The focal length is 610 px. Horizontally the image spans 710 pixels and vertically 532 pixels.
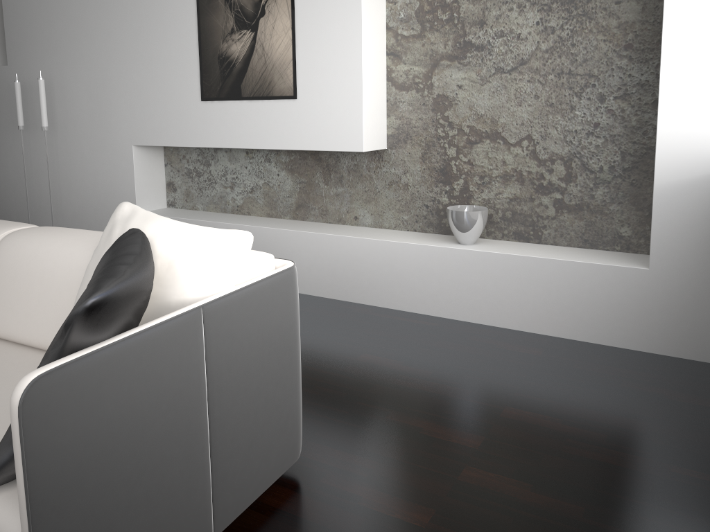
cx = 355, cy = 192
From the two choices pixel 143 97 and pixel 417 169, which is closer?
pixel 417 169

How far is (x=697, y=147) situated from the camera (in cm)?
256

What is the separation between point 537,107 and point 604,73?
0.36 meters

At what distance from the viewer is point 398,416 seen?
7.27ft

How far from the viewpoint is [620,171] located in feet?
9.79

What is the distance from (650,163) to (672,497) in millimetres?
1625

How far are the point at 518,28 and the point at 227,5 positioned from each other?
1.73 metres

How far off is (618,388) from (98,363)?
202 centimetres

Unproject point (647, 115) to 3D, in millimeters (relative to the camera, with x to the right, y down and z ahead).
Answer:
(1384, -367, 2892)

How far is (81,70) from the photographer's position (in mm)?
4453

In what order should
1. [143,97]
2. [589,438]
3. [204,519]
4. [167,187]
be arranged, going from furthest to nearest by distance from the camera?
[167,187] > [143,97] > [589,438] > [204,519]

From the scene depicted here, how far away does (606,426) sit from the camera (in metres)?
2.13

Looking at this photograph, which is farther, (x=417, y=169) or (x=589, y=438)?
(x=417, y=169)

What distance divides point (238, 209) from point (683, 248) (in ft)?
9.01

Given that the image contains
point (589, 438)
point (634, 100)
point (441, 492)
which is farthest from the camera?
point (634, 100)

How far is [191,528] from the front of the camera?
1.43 metres

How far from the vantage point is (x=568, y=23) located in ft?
9.89

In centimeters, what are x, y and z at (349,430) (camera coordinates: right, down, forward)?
(-2, 83, 213)

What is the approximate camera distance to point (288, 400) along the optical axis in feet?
5.84

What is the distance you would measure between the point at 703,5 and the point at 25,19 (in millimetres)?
4579

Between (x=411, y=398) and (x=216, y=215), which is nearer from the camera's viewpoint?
(x=411, y=398)

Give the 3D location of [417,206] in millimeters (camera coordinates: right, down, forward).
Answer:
(361, 81, 3553)

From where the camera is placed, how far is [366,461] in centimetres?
194
